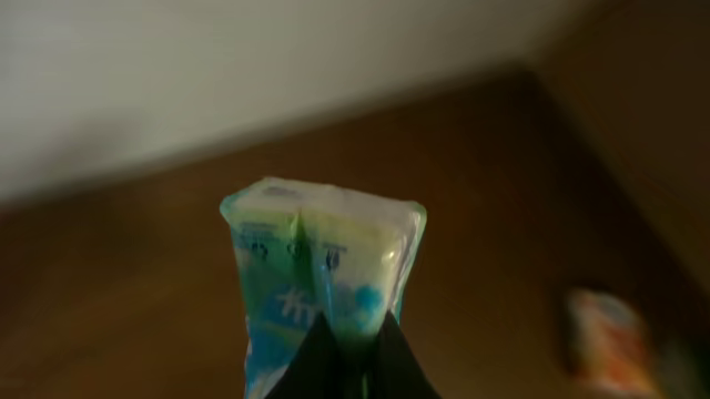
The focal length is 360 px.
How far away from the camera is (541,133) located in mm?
420

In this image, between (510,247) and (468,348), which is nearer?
(468,348)

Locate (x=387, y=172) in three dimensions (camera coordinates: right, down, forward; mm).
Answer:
(33, -24, 331)

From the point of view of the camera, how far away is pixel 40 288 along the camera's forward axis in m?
0.217

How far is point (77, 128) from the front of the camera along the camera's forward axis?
21.2 cm

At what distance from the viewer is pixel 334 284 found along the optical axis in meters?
0.084

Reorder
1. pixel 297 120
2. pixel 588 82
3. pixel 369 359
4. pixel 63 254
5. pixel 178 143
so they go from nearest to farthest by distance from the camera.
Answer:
pixel 369 359 < pixel 63 254 < pixel 178 143 < pixel 297 120 < pixel 588 82

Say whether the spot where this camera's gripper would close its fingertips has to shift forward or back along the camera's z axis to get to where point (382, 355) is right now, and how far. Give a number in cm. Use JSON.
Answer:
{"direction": "back", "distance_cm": 2.5}

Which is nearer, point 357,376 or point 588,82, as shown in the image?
point 357,376

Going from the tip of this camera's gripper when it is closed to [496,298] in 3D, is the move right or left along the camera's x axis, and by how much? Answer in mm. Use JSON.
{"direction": "right", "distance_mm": 124}

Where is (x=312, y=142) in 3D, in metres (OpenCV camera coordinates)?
(-0.035, -0.050, 0.321)

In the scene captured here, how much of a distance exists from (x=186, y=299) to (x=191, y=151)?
0.116m

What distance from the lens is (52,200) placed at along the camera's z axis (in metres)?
0.240

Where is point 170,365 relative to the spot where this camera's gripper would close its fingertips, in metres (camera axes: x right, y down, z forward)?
(-0.112, 0.068, 0.125)

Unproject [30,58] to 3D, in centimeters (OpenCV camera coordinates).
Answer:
(-14.9, -6.5, 16.5)

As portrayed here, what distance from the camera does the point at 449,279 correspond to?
11.89 inches

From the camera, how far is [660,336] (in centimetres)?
34.3

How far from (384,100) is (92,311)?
296 mm

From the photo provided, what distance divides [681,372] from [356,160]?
1.159ft

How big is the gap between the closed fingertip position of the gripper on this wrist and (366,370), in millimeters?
19

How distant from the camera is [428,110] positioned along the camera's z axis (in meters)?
0.381

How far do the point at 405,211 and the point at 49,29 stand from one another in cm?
17.7

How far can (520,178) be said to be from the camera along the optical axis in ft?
1.237

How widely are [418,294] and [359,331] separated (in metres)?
0.223

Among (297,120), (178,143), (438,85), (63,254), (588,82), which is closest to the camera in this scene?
(63,254)

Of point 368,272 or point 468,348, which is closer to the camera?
point 368,272

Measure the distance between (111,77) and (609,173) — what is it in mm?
499
